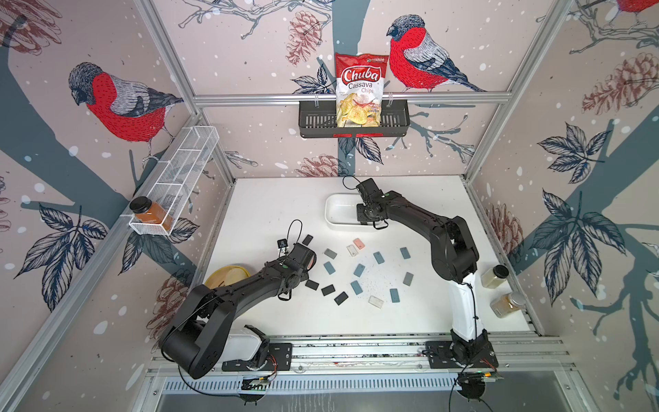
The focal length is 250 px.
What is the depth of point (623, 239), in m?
0.602
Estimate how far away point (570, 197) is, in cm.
73.0
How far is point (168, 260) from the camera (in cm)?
82.9
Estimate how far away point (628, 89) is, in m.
0.582
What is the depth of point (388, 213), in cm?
71.5
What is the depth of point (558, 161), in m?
0.769
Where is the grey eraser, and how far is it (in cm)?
(330, 253), 96.9 cm
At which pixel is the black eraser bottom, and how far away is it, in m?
(339, 299), 0.856 m
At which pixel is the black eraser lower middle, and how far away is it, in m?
(326, 291), 0.873 m
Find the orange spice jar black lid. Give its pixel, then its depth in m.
(146, 211), 0.607 m
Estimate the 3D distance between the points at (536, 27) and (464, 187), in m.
0.640
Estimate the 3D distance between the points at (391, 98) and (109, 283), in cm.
101.2
